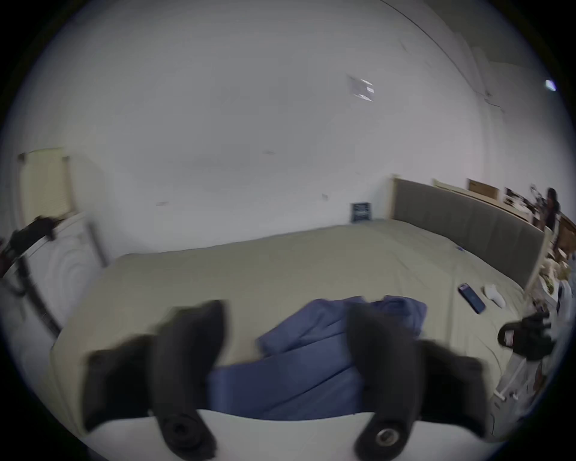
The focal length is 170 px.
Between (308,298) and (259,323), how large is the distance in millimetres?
174

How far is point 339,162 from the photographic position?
1.008m

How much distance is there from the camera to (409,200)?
1.013 meters

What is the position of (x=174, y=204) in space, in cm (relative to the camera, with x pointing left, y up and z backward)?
(63.9, 15.0, -81.4)

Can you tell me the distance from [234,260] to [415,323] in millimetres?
726

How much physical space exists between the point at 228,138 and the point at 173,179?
0.373 metres

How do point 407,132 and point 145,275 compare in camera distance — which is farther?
point 407,132

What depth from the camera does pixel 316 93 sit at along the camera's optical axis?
2.653 feet

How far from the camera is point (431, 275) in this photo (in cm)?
52.3

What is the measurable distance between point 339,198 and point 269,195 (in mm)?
471

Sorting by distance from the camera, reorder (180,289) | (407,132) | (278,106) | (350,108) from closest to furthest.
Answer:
1. (180,289)
2. (278,106)
3. (350,108)
4. (407,132)

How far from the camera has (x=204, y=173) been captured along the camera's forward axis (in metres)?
0.812

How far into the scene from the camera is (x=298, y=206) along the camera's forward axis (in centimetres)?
103.1

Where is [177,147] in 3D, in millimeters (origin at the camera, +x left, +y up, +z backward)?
(597, 450, -716)

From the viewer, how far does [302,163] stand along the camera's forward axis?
94.6 cm

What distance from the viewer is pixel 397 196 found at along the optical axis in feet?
3.686

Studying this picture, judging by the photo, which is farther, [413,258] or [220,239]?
[220,239]

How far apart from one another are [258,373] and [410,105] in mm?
2001

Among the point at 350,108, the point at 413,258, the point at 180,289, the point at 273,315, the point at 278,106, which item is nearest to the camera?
the point at 273,315

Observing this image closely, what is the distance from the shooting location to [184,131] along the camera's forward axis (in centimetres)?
69.8

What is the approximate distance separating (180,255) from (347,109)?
1354 millimetres

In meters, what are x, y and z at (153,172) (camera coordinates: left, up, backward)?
(0.751, 0.329, -0.716)

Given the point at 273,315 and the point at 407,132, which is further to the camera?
the point at 407,132
